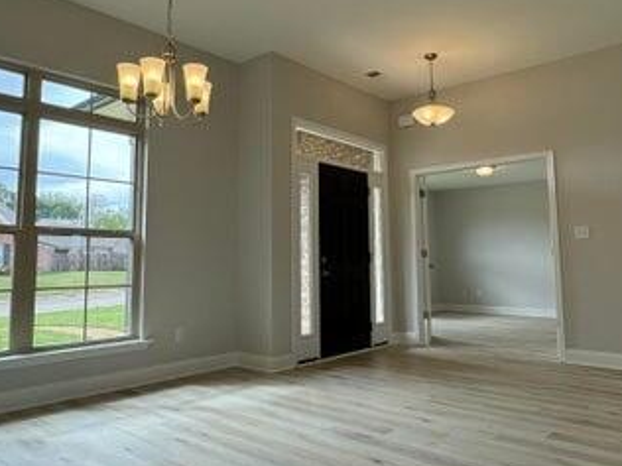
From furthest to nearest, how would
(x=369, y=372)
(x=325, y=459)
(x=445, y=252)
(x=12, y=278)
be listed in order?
(x=445, y=252), (x=369, y=372), (x=12, y=278), (x=325, y=459)

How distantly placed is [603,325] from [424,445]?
2889mm

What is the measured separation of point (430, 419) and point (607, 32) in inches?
150

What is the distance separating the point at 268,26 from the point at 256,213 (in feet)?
5.65

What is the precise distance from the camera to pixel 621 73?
15.6 ft

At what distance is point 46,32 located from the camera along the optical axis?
12.3 ft

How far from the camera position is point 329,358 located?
5272 millimetres

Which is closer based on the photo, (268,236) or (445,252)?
(268,236)

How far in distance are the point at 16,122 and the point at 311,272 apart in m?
2.93

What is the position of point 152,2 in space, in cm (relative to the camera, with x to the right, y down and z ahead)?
(-127, -185, 392)

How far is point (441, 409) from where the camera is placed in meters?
3.48

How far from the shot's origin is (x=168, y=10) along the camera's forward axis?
12.4 ft

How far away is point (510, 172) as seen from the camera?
8829 mm

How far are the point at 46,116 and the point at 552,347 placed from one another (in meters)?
5.60

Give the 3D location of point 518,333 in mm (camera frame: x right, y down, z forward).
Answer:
(2828, 1346, 7015)

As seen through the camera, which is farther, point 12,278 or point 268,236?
point 268,236

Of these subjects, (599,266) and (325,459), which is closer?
(325,459)

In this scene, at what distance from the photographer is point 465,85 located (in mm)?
5762

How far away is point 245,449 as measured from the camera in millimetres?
2784

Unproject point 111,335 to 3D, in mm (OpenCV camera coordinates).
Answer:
(-1629, 817, 4129)

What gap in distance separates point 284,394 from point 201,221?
1778mm

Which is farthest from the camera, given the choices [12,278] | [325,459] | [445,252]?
[445,252]

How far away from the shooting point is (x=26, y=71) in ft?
12.1
